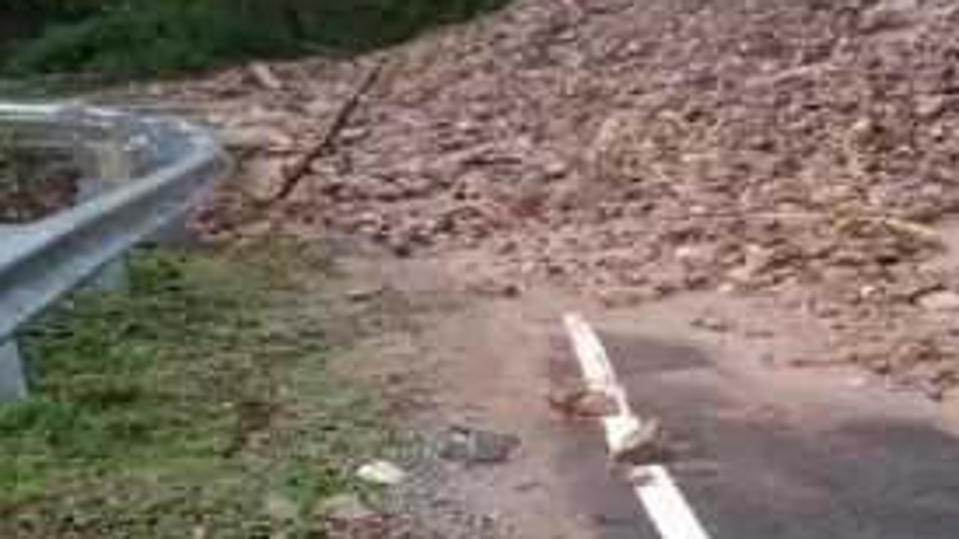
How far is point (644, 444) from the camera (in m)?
5.402
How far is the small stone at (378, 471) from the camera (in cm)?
509.0
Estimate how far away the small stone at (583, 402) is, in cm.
603.5
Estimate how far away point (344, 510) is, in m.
4.703
